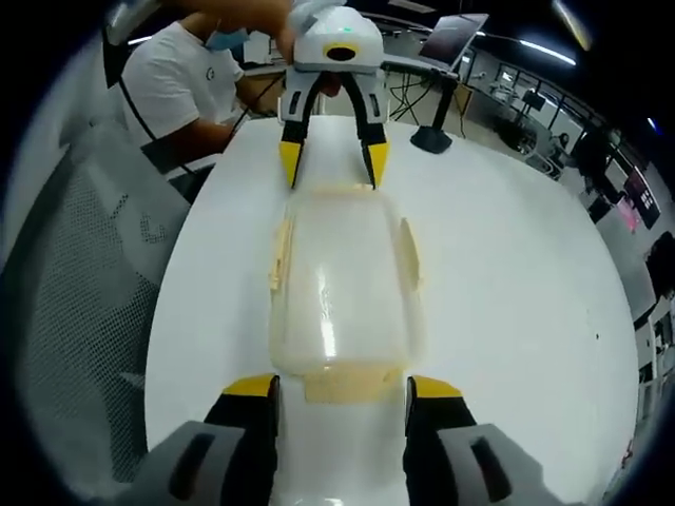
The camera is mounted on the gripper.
Next, the distance between point (284, 291) and point (390, 375). Report lengths in inches.
4.0 inches

Next, the distance between point (249, 317) and point (342, 333). Report lengths in inches.
2.8 inches

Next, the distance between point (171, 319) and point (217, 311). Report lengths in inches.
1.9 inches

Camera distance of point (249, 317)? Report lengths in inches.
6.1 inches

I need to know: is point (347, 189) nearer the camera than point (284, 291) is? (yes/no)
no

distance camera point (342, 333)
Report lengths in inches.
6.1 inches

